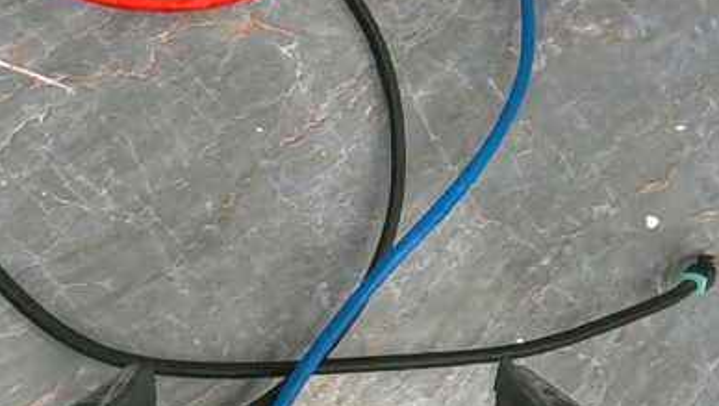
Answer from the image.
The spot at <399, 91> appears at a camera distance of 362 mm.
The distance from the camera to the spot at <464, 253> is 361 mm.
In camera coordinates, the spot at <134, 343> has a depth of 303 mm.
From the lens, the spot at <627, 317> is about 343 mm away.
